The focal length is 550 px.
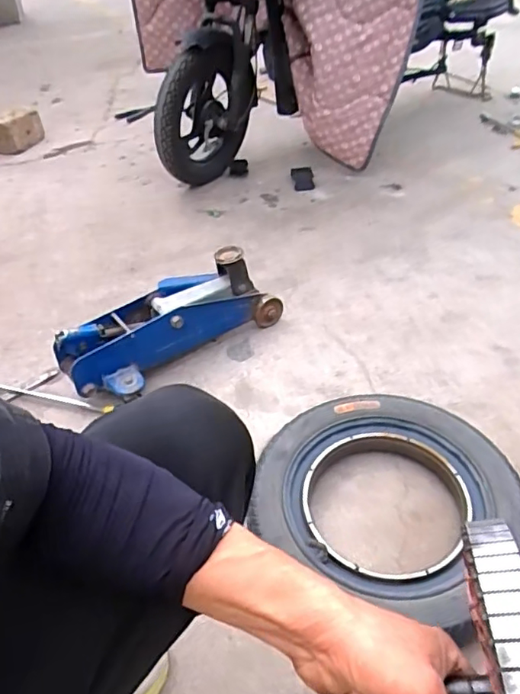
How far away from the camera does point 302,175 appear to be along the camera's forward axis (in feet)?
5.184

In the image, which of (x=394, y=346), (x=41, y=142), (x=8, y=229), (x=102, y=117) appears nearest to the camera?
(x=394, y=346)

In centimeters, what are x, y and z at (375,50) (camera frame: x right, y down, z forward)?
(29.8, -76.3, 141.8)

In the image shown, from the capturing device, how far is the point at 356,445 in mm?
805

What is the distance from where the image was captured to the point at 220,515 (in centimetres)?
36.7

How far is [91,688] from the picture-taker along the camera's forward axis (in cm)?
37.5

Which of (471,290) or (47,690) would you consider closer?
(47,690)

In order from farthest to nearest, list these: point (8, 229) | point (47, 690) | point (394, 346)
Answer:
point (8, 229)
point (394, 346)
point (47, 690)

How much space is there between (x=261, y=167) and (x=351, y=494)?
1175 mm

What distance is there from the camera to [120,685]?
1.344ft

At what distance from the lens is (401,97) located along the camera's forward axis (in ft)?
6.947

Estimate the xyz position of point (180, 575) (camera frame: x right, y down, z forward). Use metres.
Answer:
(-0.051, 0.145, 0.350)

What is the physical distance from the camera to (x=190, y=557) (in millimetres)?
352

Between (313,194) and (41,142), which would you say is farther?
(41,142)

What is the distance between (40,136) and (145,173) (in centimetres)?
51.5

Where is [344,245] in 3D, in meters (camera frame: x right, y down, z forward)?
(0.201, -0.243, 1.315)

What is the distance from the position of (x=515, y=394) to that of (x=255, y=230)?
74.1 cm

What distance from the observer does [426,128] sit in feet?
6.410

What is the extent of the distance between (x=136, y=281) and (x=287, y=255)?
350mm

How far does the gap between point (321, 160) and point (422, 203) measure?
0.361 m

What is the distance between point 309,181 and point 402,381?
815 mm

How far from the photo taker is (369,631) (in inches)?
13.26

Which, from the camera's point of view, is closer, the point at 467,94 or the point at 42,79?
the point at 467,94
